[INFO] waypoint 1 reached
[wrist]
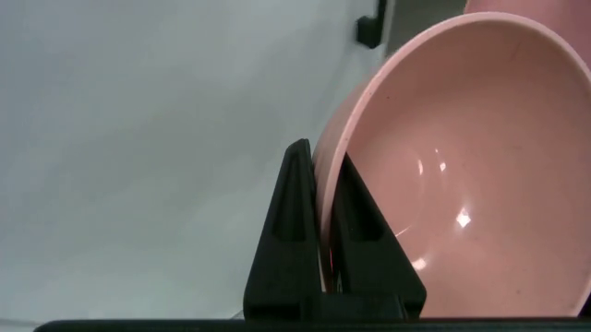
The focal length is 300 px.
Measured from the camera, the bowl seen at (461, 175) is 15.9 centimetres away.
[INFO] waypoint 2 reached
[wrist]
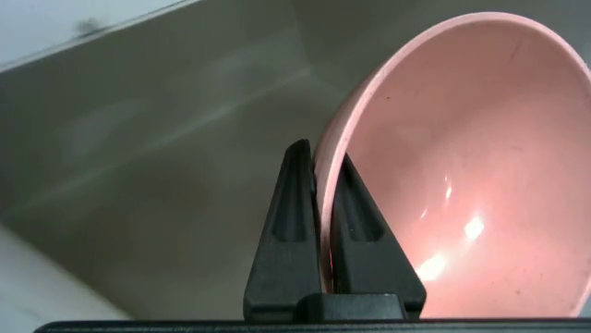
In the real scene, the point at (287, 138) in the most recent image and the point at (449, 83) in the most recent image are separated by 33.0 centimetres, point to point.
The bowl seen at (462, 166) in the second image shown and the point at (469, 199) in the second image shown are 1.9 centimetres apart.
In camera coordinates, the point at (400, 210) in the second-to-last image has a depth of 16.0 centimetres.
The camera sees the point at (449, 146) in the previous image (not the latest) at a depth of 15.5 centimetres.
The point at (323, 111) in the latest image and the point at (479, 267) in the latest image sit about 36.5 centimetres from each other.
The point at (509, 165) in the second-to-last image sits 14.9 centimetres from the camera.
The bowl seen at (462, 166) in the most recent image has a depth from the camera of 16.0 centimetres.
